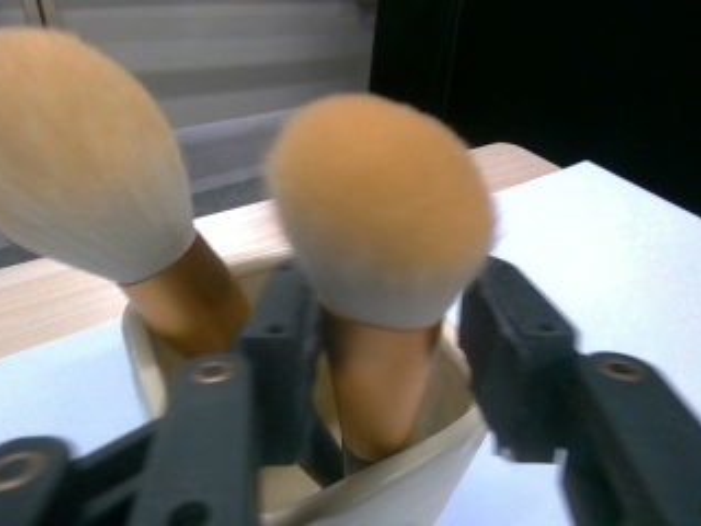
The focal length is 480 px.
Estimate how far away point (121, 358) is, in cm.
24.1
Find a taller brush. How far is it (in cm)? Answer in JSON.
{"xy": [60, 154], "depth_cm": 8.3}
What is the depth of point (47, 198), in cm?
8.4
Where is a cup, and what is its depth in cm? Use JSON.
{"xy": [428, 446], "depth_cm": 10.6}
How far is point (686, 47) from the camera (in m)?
0.855
